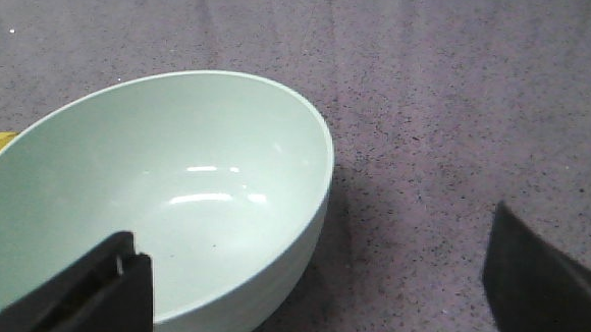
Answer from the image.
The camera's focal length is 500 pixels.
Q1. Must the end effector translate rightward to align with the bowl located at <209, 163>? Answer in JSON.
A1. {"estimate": false}

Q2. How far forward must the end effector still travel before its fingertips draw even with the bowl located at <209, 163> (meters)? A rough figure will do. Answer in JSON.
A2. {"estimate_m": 0.24}

